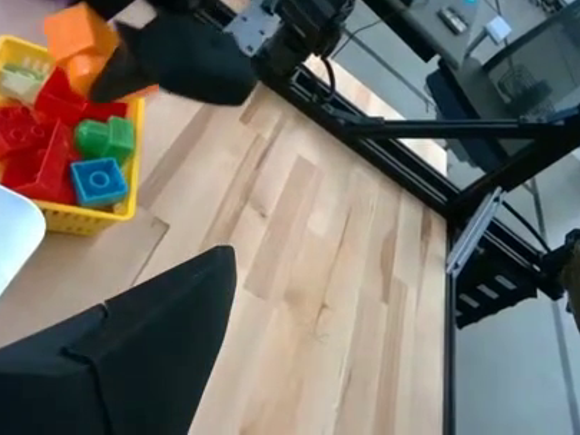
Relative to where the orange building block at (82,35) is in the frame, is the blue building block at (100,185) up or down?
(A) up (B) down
(B)
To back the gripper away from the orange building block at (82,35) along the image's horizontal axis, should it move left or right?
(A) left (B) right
(B)
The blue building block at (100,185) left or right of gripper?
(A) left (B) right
(A)
